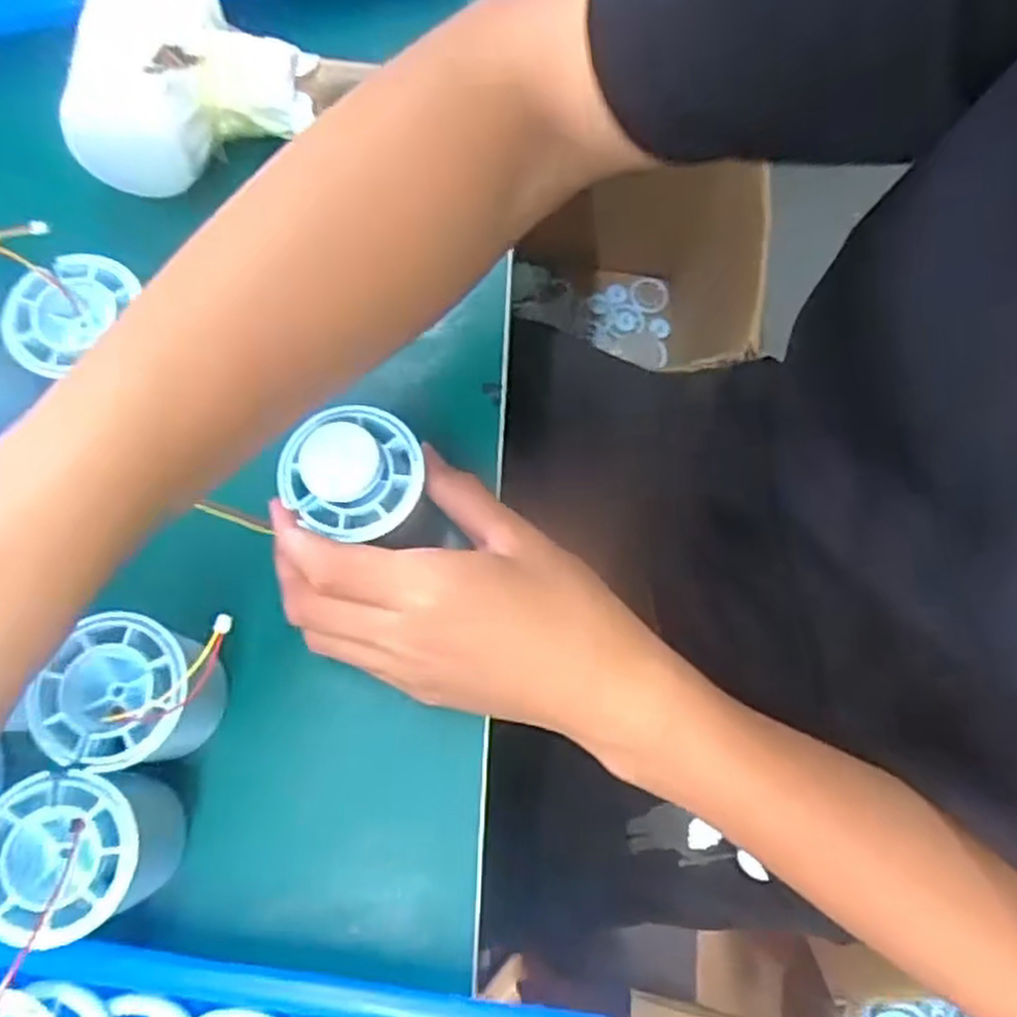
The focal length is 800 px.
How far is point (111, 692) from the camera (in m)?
0.276
